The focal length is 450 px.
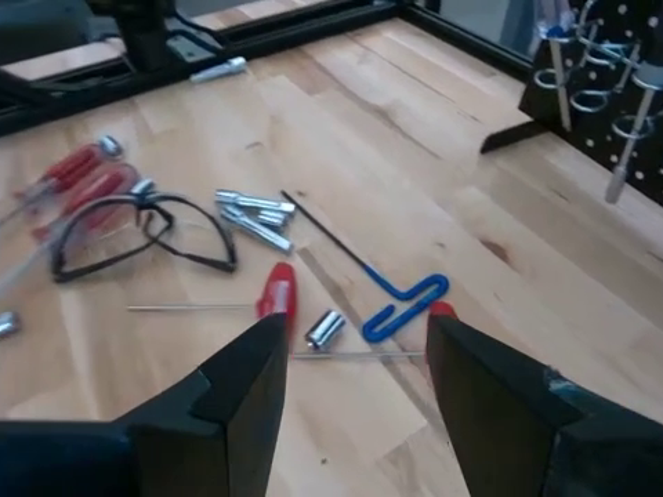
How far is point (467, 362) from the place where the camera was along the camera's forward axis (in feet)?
0.28

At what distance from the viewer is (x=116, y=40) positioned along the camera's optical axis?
0.62 meters

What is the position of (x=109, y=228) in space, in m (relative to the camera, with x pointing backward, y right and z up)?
(-0.382, -0.194, 0.018)

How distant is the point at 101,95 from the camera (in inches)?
20.18

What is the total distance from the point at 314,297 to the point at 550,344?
0.17 metres

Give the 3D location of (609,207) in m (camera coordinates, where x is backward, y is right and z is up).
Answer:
(-0.391, 0.240, 0.035)

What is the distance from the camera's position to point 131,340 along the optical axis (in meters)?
0.31

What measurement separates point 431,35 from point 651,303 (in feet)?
1.54

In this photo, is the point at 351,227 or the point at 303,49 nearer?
the point at 351,227

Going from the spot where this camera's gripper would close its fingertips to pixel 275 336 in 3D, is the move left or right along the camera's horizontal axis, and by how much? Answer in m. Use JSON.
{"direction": "left", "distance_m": 0.018}

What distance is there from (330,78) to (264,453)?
533 mm

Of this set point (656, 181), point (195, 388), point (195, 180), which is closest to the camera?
point (195, 388)

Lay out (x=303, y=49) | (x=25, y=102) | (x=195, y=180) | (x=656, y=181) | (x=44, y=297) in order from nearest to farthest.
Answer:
(x=44, y=297) < (x=656, y=181) < (x=195, y=180) < (x=25, y=102) < (x=303, y=49)

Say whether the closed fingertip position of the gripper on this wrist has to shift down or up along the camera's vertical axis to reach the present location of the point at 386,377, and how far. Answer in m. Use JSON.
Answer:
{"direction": "down", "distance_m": 0.064}

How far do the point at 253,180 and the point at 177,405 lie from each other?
37.7 centimetres

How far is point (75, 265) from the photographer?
0.35 meters

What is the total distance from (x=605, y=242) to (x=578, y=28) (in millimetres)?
173

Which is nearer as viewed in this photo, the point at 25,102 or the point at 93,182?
the point at 93,182

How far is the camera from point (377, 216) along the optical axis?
388mm

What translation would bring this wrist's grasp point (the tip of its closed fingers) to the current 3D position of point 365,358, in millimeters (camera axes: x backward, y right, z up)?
(-188, 15, -54)

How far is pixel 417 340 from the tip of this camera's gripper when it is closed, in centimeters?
20.8

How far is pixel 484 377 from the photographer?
78mm

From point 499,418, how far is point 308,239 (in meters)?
0.30

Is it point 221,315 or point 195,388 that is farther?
point 221,315

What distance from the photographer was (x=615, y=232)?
1.217 ft

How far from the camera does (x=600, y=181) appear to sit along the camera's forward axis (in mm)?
413

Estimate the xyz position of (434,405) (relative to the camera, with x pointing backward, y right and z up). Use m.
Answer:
(-0.276, 0.063, -0.097)
